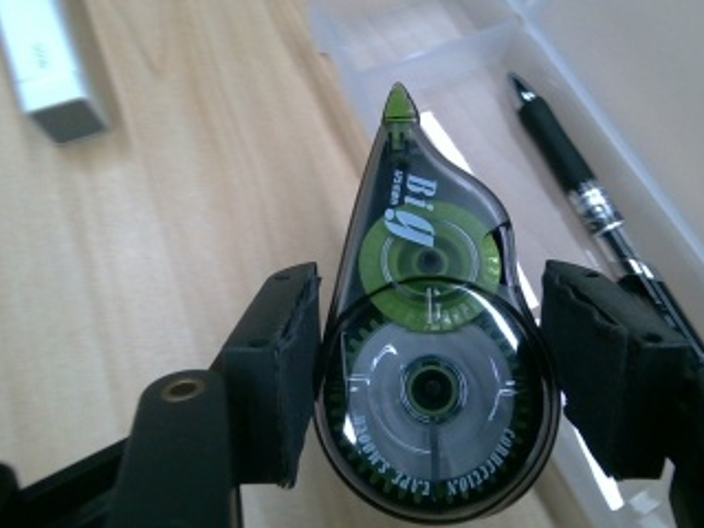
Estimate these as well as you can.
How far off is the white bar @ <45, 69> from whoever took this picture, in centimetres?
16.3 centimetres
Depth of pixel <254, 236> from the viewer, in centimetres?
16.6 centimetres
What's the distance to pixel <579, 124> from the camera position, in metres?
0.185 metres
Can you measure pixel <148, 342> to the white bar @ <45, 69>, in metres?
0.096 metres
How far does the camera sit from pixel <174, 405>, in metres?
0.063 metres
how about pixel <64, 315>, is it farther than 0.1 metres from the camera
yes
